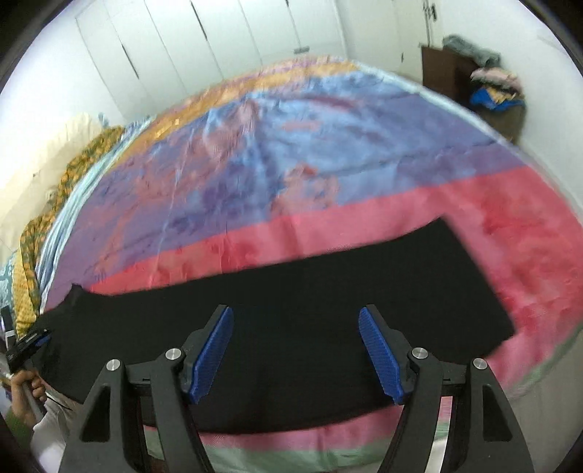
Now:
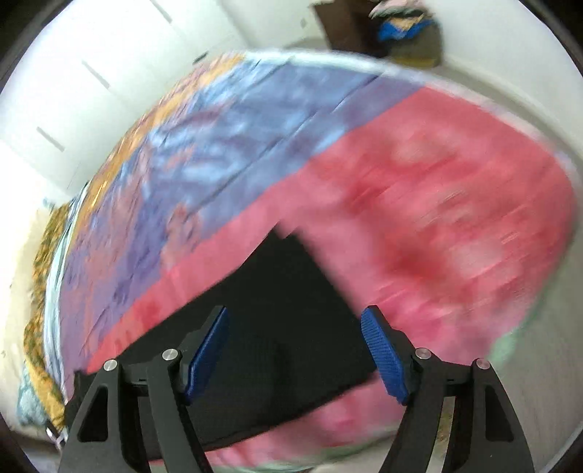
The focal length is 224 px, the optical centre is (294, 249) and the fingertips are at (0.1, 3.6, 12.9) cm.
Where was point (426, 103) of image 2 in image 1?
[527, 178]
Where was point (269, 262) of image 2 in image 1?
[430, 244]
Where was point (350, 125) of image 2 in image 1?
[478, 170]
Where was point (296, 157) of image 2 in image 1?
[438, 174]
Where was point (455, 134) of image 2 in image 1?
[543, 208]
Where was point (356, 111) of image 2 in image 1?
[481, 161]
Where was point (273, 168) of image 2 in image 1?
[419, 174]
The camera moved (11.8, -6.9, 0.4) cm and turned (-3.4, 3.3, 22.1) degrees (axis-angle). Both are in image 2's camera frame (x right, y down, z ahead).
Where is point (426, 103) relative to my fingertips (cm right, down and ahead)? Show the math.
Same point in image 1: (527, 178)
Lens distortion: too large to triangulate
Estimated depth ≈ 18.0 cm
Right of the camera ≈ 14.9 cm
Down from the camera ≈ -16.5 cm
Offset = (right, down, depth) − fingertips = (14.9, -16.5, 18.0) − (0.1, 3.6, 12.9) = (14.8, -20.1, 5.1) cm
Is that point where the fingertips would close? no
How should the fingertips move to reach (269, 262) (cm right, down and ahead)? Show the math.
Same point in image 1: (430, 244)
Lens distortion: too large to triangulate
Estimated depth ≈ 18.5 cm
Right of the camera = (x − centre x) × depth / focal length = (269 − 294) × 18.5 / 224 = -2.1 cm
Down from the camera = (y − centre y) × depth / focal length = (262 − 249) × 18.5 / 224 = 1.1 cm
Offset = (right, down, depth) − fingertips = (-2.1, 1.1, 18.5) − (0.1, 3.6, 12.9) = (-2.2, -2.5, 5.6) cm
Is that point where the fingertips would close? no
